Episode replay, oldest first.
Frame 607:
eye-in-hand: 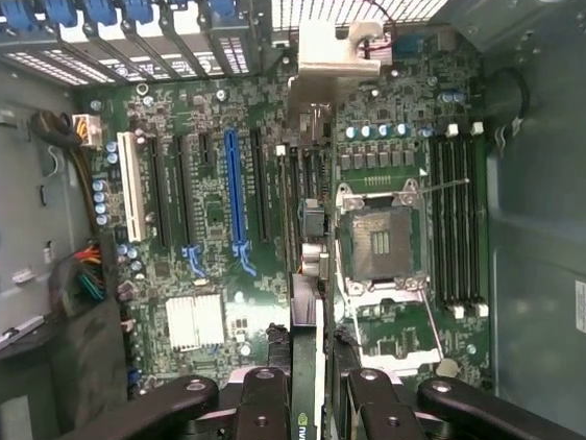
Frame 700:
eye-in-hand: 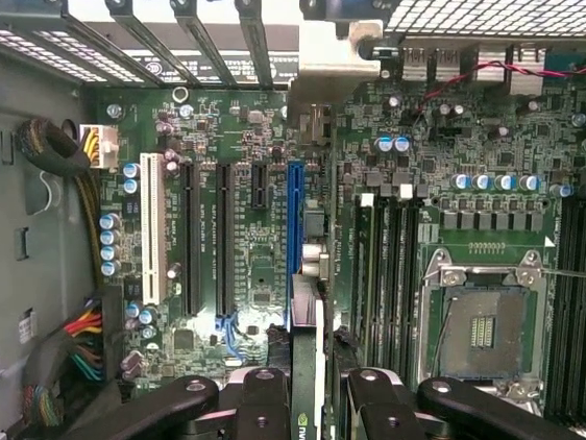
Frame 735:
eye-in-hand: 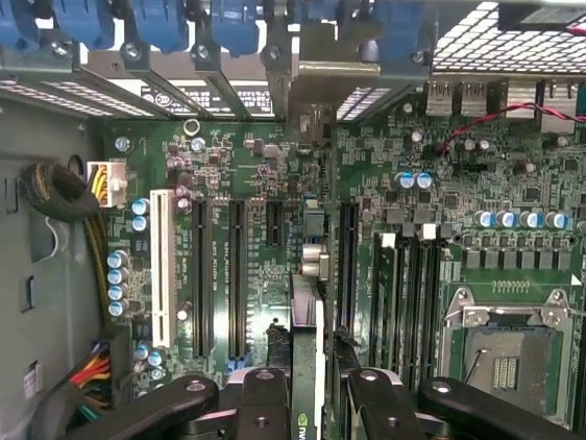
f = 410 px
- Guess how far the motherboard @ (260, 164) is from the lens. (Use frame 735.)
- 227 millimeters.
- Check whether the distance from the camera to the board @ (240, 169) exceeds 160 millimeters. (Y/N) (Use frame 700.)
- Y.
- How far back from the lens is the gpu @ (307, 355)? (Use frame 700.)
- 132 millimeters.
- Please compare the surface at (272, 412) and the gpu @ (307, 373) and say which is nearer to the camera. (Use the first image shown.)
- The surface at (272, 412).
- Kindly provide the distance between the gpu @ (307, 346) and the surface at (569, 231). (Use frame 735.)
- 185 millimeters.
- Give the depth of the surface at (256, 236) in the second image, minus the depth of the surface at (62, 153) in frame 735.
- 47 millimeters.
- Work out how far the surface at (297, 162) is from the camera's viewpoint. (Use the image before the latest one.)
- 237 millimeters.
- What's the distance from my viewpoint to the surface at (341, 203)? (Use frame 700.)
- 242 millimeters.
